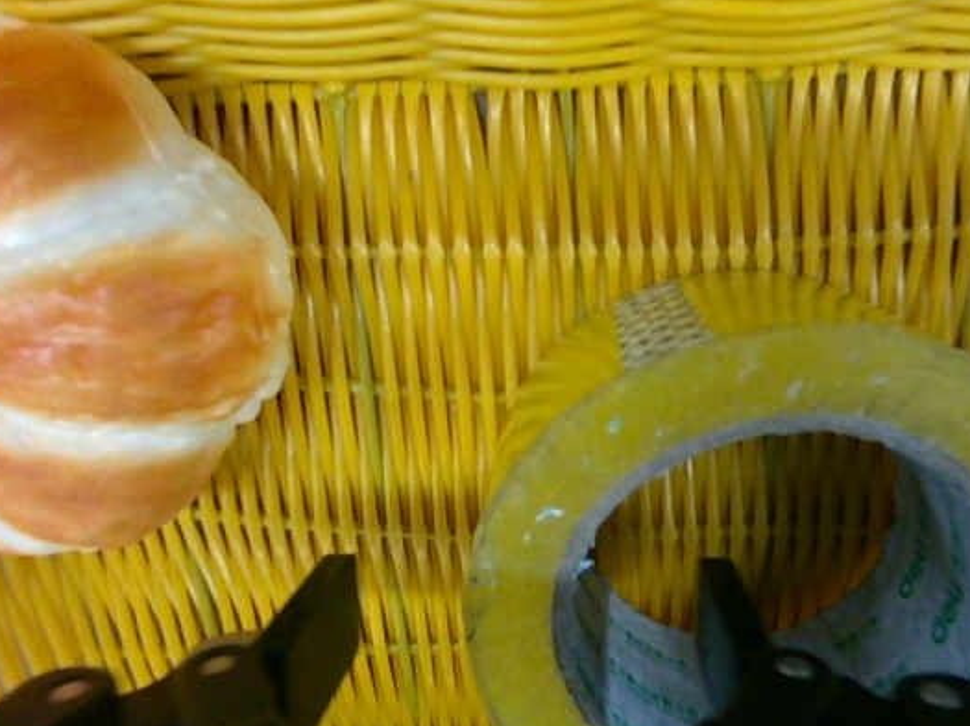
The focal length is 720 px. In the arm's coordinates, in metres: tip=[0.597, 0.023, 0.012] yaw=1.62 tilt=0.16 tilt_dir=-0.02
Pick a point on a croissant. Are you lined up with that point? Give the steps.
Croissant: pixel (111, 285)
Spot straight below the gripper: (526, 611)
Gap right in the picture ≈ -0.058 m
Gap up in the picture ≈ 0.082 m
Picture right, in the arm's axes = (cos(yaw), sin(yaw)) = (cos(1.62), sin(1.62)) = (-0.049, 0.999)
Picture up, in the arm's axes = (-sin(yaw), cos(yaw)) = (-0.999, -0.049)
Move = gap right × picture right + gap up × picture up = -0.058 × (-0.049, 0.999) + 0.082 × (-0.999, -0.049) = (-0.079, -0.062) m
Goal = tip + move = (0.597, 0.023) + (-0.079, -0.062) = (0.518, -0.039) m
Distance to move = √((-0.079)² + (-0.062)²) = 0.100 m
Lined up (within 0.02 m)? 0.100 ≥ 0.02, so no
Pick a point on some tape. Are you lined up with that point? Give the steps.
Tape: pixel (797, 525)
Spot straight below the gripper: (526, 611)
Gap right in the picture ≈ 0.065 m
Gap up in the picture ≈ 0.015 m
Picture right, in the arm's axes = (cos(yaw), sin(yaw)) = (cos(1.62), sin(1.62)) = (-0.049, 0.999)
Picture up, in the arm's axes = (-sin(yaw), cos(yaw)) = (-0.999, -0.049)
Move = gap right × picture right + gap up × picture up = 0.065 × (-0.049, 0.999) + 0.015 × (-0.999, -0.049) = (-0.018, 0.064) m
Goal = tip + move = (0.597, 0.023) + (-0.018, 0.064) = (0.579, 0.087) m
Distance to move = √((-0.018)² + 0.064²) = 0.066 m
Lined up (within 0.02 m)? 0.066 ≥ 0.02, so no
